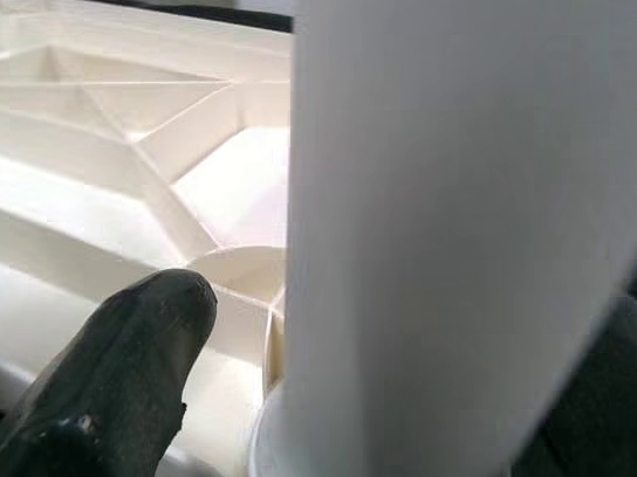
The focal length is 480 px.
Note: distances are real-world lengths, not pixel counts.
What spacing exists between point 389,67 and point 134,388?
0.169ft

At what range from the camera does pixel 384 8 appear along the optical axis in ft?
0.13

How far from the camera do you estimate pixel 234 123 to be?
0.31 metres

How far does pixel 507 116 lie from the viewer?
1.64 inches

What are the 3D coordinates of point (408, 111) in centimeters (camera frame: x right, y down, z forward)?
(0.8, -1.1, 4.2)

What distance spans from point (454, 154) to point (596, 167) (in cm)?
1.4

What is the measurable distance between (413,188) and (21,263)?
0.17 m

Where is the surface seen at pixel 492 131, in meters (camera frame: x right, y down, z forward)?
(0.015, -0.009, 0.042)

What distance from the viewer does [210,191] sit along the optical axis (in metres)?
0.25

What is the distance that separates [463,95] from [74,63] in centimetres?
40.3

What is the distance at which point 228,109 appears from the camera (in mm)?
310

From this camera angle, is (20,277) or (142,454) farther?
(20,277)

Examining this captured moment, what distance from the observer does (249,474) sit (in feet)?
0.26

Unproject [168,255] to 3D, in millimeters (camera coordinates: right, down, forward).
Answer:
(-64, 7, 200)

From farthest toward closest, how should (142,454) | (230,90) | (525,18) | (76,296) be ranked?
(230,90)
(76,296)
(142,454)
(525,18)

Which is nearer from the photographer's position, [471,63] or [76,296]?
[471,63]

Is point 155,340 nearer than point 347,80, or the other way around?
point 347,80

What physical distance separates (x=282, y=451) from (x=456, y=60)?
0.198ft

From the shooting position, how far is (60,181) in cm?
24.6

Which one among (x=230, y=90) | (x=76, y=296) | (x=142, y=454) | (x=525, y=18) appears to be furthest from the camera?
(x=230, y=90)

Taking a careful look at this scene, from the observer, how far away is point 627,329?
0.06m

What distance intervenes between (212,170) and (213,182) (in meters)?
0.01

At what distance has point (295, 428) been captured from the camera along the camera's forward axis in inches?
2.69
